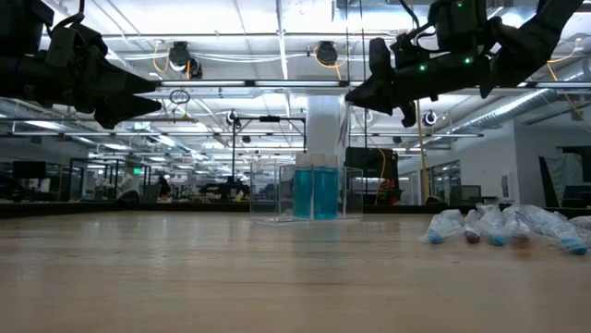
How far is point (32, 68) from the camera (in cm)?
36.9
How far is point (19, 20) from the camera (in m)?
0.38
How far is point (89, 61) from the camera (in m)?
0.35
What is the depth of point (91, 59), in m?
0.35
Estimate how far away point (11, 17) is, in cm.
37.1
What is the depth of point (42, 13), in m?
0.40
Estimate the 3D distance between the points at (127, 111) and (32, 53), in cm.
13.8
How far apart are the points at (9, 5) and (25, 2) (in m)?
0.02
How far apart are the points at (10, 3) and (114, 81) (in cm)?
15.7
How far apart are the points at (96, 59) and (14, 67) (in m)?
0.10
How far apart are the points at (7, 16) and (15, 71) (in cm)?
7.1
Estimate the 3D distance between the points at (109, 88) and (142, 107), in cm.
8.0
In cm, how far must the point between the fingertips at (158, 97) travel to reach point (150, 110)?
3.3
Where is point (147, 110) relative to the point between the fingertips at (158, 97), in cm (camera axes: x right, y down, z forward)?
-2.6, 1.5, 2.0
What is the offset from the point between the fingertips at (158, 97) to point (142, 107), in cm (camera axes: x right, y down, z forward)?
-3.3, 1.1, 2.0
